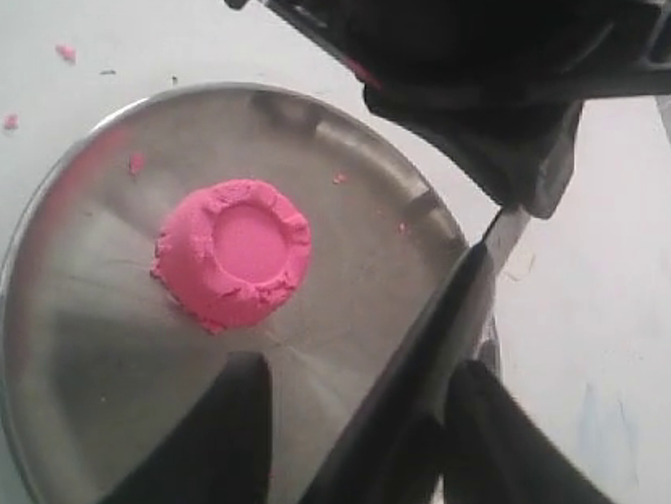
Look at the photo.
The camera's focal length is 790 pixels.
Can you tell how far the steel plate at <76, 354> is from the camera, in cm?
It's 34.6cm away.
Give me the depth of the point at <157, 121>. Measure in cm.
41.1cm, roughly.
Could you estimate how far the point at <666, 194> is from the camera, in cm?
It's roughly 61.9cm from the lens.
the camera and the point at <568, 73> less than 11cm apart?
No
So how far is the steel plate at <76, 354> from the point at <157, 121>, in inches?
Around 5.1in.
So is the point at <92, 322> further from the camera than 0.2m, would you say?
Yes
